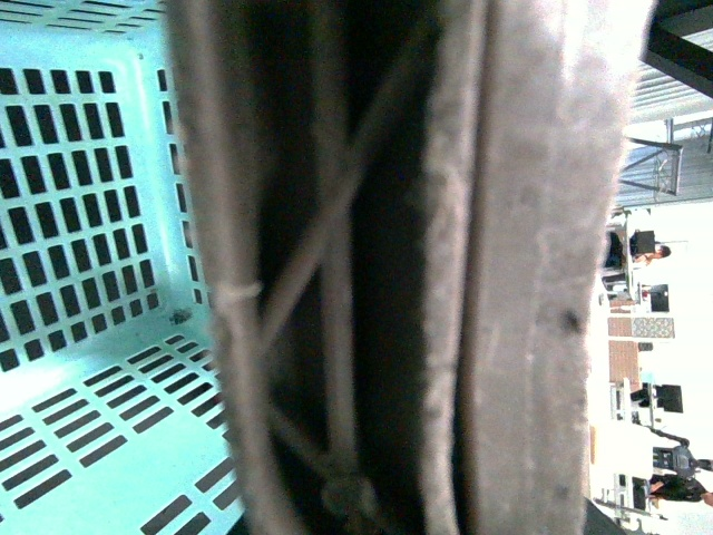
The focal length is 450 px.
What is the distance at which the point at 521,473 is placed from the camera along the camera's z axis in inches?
2.28

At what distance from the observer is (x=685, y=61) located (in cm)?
53.5

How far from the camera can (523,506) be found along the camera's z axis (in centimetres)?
5.9

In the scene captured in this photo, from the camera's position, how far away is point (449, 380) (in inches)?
2.06
